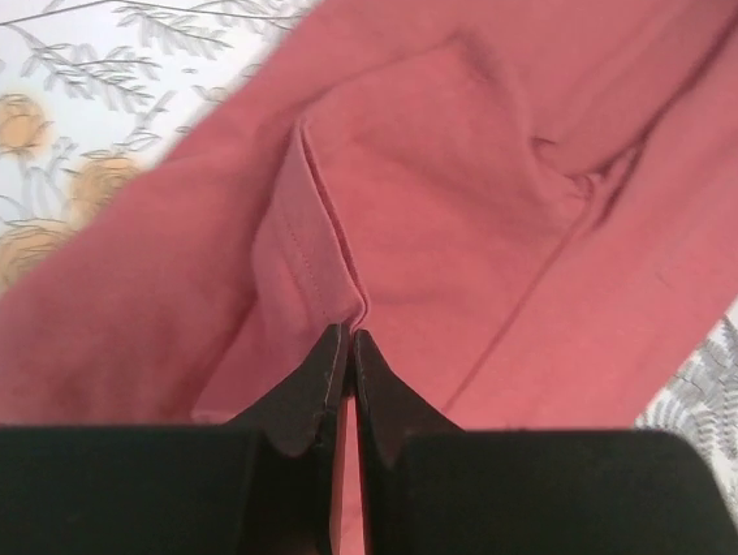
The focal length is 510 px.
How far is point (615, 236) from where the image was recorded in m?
0.250

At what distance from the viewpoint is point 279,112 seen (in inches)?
7.92

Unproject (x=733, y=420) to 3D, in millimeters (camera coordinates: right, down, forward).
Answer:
(212, 83, 300)

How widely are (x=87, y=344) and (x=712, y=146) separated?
0.986 ft

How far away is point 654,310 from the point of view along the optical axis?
26.4 cm

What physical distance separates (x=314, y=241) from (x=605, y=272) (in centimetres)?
15.7

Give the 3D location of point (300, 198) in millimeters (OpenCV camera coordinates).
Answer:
(-24, -28, 179)

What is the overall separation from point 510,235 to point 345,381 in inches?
5.87

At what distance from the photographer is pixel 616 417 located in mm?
268

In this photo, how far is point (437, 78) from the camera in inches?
8.45

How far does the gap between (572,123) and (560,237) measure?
53 millimetres

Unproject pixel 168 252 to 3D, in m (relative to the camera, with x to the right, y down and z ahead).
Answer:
(-0.077, -0.010, 0.193)

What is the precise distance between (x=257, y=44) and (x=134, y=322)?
118mm

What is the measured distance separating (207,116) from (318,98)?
44mm

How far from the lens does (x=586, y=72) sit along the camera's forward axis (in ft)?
0.779

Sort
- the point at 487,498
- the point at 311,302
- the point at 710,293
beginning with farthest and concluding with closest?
the point at 710,293, the point at 311,302, the point at 487,498

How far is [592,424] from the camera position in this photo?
26.3 cm

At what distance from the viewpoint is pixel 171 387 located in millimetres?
198

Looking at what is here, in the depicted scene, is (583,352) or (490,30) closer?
(490,30)

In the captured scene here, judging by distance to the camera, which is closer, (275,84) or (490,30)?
(275,84)

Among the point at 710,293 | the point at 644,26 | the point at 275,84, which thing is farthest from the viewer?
the point at 710,293

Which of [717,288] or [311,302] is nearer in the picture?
[311,302]

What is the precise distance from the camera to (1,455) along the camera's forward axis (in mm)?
32
